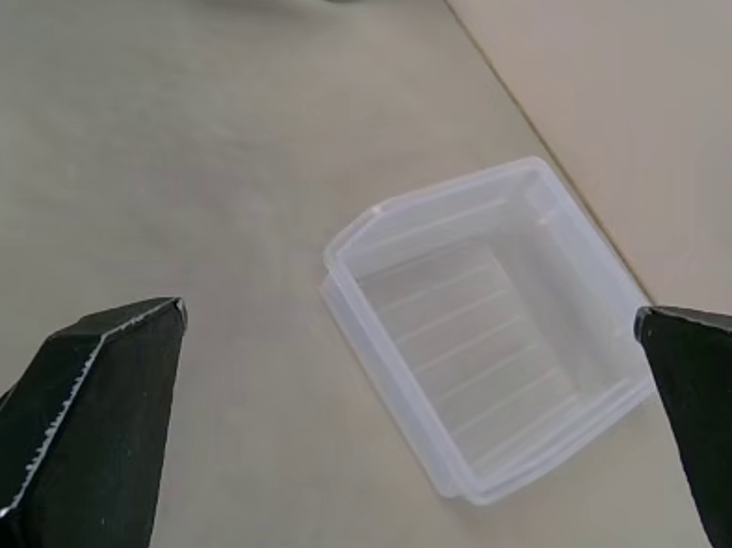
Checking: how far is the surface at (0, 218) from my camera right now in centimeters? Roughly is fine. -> Depth: 23 centimeters.
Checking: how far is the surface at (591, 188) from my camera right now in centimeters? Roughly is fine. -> Roughly 41 centimeters from the viewpoint.
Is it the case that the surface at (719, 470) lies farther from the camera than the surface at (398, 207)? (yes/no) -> no
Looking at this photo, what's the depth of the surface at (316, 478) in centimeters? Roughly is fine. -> It's 24 centimeters away.
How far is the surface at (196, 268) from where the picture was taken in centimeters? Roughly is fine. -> 26 centimeters from the camera.
